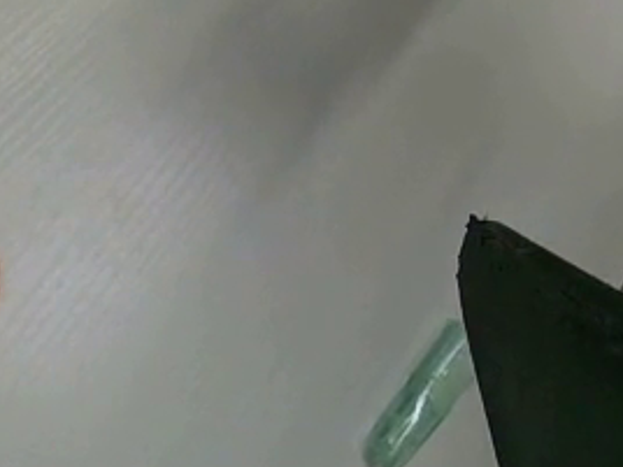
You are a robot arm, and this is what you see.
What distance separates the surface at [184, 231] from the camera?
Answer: 34.4 centimetres
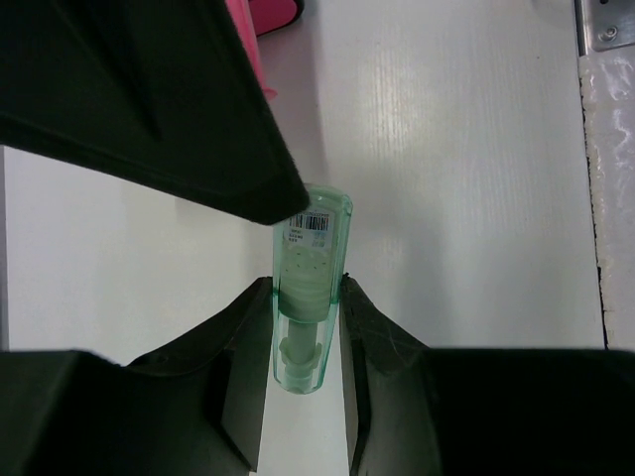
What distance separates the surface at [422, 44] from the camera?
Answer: 37.1 centimetres
